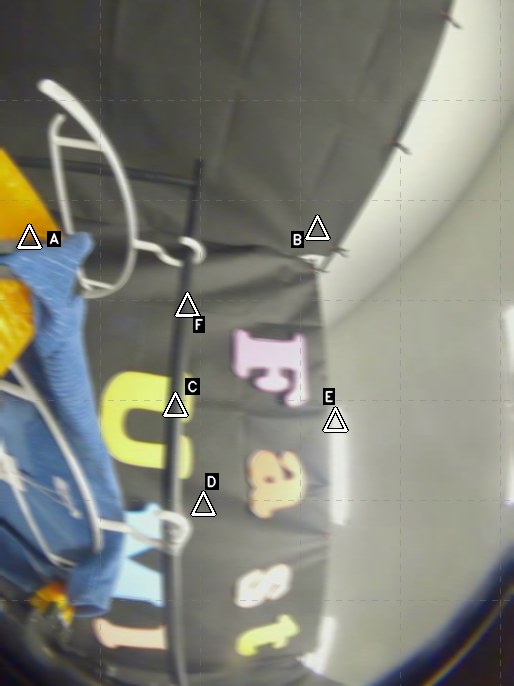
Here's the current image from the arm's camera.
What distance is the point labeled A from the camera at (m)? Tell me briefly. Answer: The depth of the point labeled A is 0.076 metres.
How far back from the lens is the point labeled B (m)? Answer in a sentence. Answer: Looking through the camera, the point labeled B is about 1.188 metres away.
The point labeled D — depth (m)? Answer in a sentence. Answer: Seen from the camera, the point labeled D lies at a depth of 0.908 metres.
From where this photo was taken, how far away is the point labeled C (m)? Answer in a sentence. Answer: The z-distance from the camera to the point labeled C is 0.292 metres.
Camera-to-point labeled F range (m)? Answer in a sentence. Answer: The camera sees the point labeled F at a depth of 0.330 metres.
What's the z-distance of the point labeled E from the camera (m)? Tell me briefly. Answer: The point labeled E sits 2.767 metres from the camera.
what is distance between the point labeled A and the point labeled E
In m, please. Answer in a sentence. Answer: In the real scene, the point labeled A and the point labeled E are separated by 2.948 metres, point to point.
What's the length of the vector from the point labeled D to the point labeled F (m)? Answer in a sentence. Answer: The Euclidean distance from the point labeled D to the point labeled F measures 0.827 metres.
